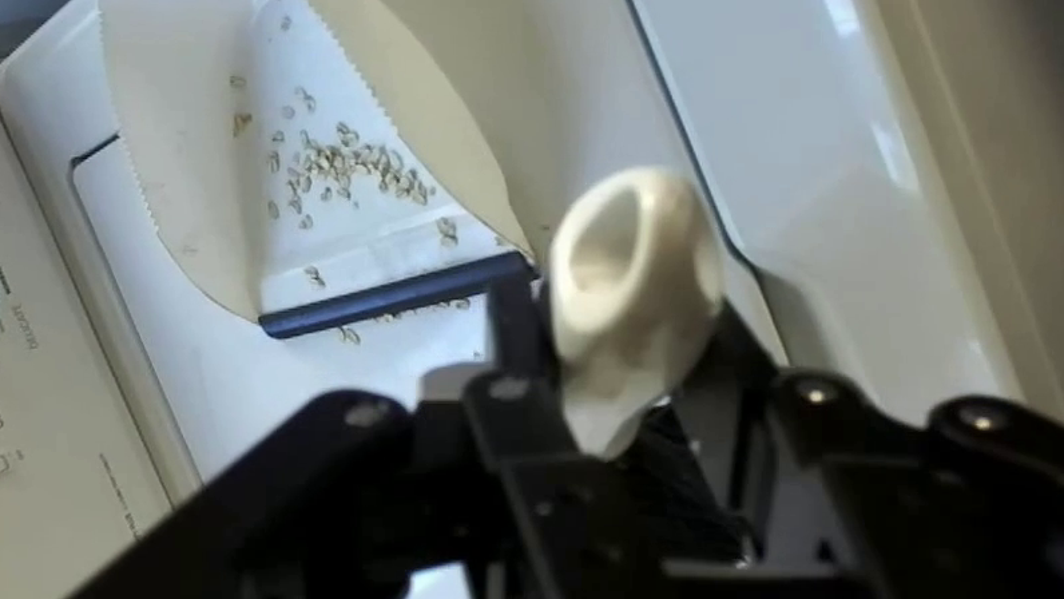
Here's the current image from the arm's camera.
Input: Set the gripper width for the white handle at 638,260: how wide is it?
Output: 2.6 cm
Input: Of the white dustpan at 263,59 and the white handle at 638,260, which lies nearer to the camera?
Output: the white handle
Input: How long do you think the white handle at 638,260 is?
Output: 4.0 cm
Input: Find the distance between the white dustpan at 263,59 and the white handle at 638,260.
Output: 40.1 cm
